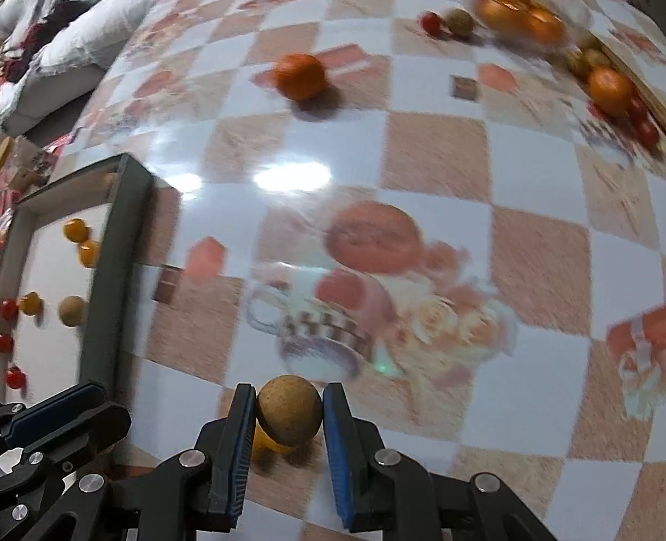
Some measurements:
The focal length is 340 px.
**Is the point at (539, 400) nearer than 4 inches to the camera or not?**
No

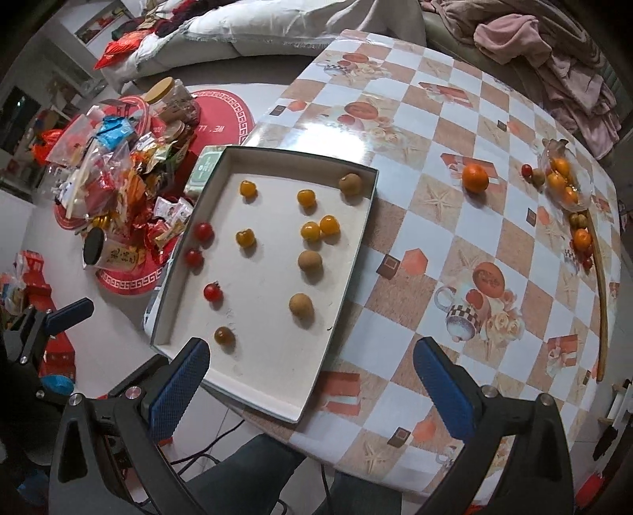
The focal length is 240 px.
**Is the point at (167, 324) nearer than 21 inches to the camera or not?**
Yes

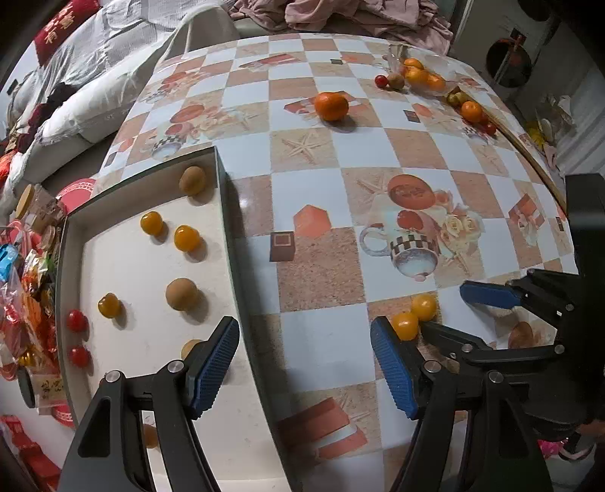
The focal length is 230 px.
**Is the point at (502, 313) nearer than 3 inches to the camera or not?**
No

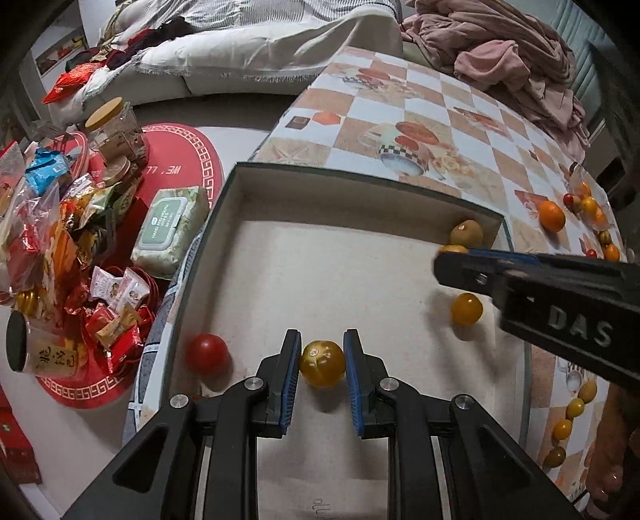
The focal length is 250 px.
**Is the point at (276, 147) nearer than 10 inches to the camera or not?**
Yes

